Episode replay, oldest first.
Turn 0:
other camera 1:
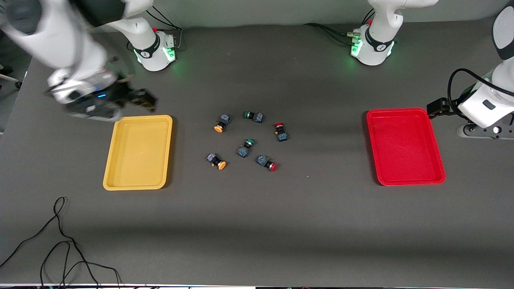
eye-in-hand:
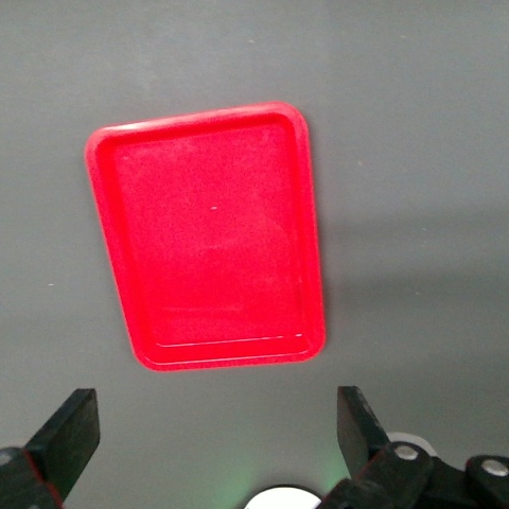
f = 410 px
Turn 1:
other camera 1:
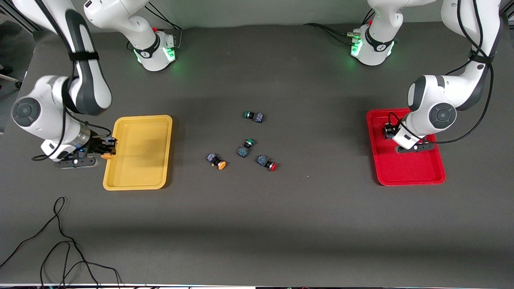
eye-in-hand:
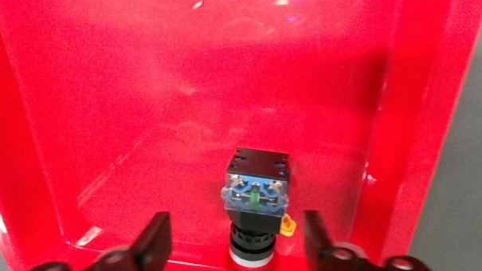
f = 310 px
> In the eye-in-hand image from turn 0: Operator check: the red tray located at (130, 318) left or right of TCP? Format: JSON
{"estimate": "left"}
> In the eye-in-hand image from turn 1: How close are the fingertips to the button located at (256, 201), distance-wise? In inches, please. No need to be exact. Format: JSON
{"estimate_in": 1}
